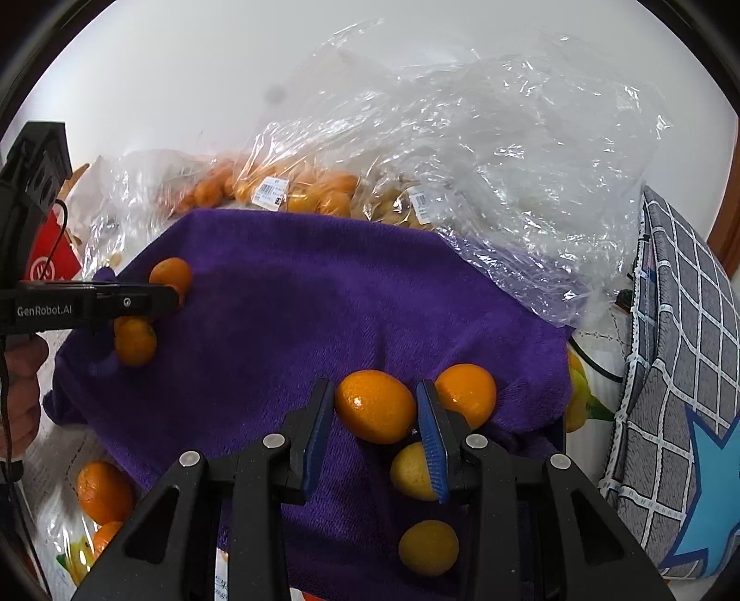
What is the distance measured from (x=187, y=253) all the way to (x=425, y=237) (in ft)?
0.72

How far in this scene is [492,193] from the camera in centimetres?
18.7

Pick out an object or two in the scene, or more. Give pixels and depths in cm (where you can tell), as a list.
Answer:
- grey checked cushion (670, 370)
- oval orange kumquat (375, 406): 10.8 cm
- purple towel (286, 296): 19.6 cm

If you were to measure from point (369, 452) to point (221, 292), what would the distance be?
16.4cm

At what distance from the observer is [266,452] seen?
0.07 m

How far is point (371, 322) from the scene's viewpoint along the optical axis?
17.6cm

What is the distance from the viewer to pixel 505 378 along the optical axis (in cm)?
13.7

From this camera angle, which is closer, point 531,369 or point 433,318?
point 531,369

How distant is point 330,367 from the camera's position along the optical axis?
0.511 ft

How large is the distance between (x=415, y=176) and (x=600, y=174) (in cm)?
14.9

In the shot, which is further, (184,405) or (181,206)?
(181,206)

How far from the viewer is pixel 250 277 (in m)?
0.21

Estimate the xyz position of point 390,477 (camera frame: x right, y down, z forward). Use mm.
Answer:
(7, 72, 111)

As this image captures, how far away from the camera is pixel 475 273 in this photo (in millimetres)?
173

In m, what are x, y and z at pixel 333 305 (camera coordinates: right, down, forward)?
(-0.028, -0.006, 0.188)

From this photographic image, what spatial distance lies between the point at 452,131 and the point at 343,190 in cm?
12.3

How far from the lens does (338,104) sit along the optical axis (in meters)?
0.25
